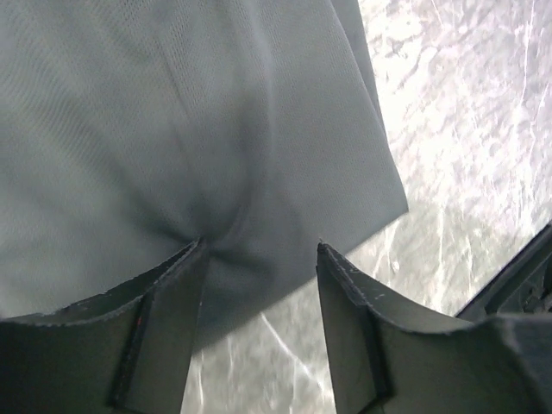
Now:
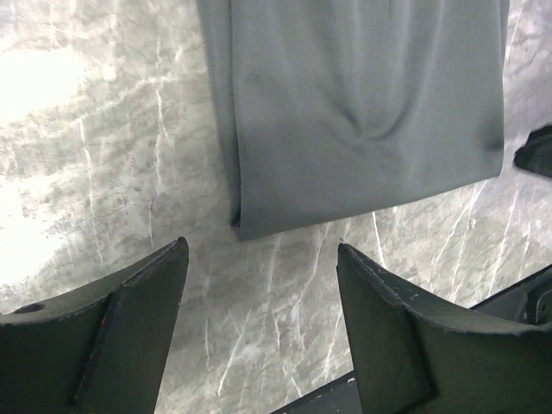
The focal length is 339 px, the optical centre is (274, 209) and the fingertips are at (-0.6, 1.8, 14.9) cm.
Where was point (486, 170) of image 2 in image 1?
[391, 210]
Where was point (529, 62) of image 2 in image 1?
[413, 68]
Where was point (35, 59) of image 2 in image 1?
out of view
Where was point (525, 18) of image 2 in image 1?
[393, 22]
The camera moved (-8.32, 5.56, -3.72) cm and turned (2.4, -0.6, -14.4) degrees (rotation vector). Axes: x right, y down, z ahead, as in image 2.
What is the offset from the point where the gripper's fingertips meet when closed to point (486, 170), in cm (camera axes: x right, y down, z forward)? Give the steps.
Same point in image 1: (391, 210)
Lens distortion: small
Corrected for the turn = (391, 210) rotated by (-2.4, 0.6, 14.4) degrees = (390, 254)
Parallax in x = 390 - 486 = -96 px
Pixels from centre = 390 - 274 = 116 px
Depth = (focal length × move right - pixels from centre × move ahead) / parallax = (339 × (-8.32) - 116 × (-3.72)) / (-96) = (-2820.48 - (-431.52)) / (-96) = -2388.96 / (-96) = 24.9 cm
Right of the camera ≈ 15.8 cm
Down from the camera ≈ -2.9 cm
Offset = (right, down, depth) - fingertips = (15.8, -2.9, 24.9) - (-0.6, 1.8, 14.9) = (16.4, -4.7, 10.0) cm
Would the fingertips close on that exact spot? no
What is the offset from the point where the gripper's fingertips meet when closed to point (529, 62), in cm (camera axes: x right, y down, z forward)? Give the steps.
Same point in image 1: (413, 68)
Lens distortion: small
Corrected for the turn = (413, 68) rotated by (-2.4, 0.6, 14.4) degrees = (444, 122)
Parallax in x = 444 - 529 = -85 px
Pixels from centre = 444 - 274 = 170 px
Depth = (focal length × move right - pixels from centre × move ahead) / parallax = (339 × (-8.32) - 170 × (-3.72)) / (-85) = (-2820.48 - (-632.4)) / (-85) = -2188.08 / (-85) = 25.7 cm
Right of the camera ≈ 19.6 cm
Down from the camera ≈ -11.3 cm
Offset = (right, down, depth) - fingertips = (19.6, -11.3, 25.7) - (-0.6, 1.8, 14.9) = (20.2, -13.1, 10.8) cm
Would the fingertips close on that exact spot? no
